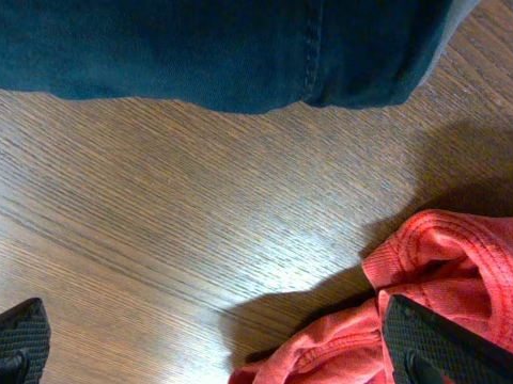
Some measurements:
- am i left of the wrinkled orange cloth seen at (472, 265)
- Yep.
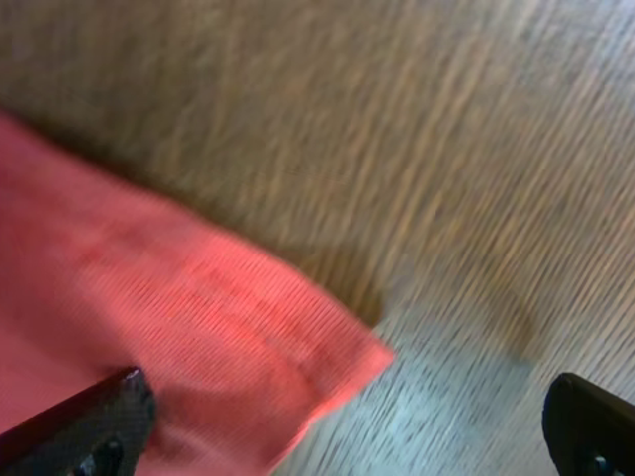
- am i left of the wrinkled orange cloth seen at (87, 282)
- Nope.
